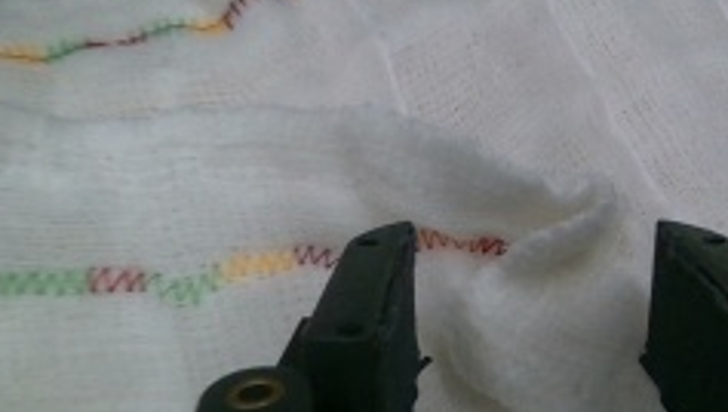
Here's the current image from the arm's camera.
Question: What's the depth of the point near (520, 56) in this frame?
Answer: The range from the camera to the point near (520, 56) is 156 millimetres.

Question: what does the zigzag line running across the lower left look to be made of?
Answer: coloured thread

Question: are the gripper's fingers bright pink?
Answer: no, they're black

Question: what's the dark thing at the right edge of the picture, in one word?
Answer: gripper

Question: Distance of pixel (437, 312) from the lens?
Answer: The z-distance from the camera to pixel (437, 312) is 108 millimetres.

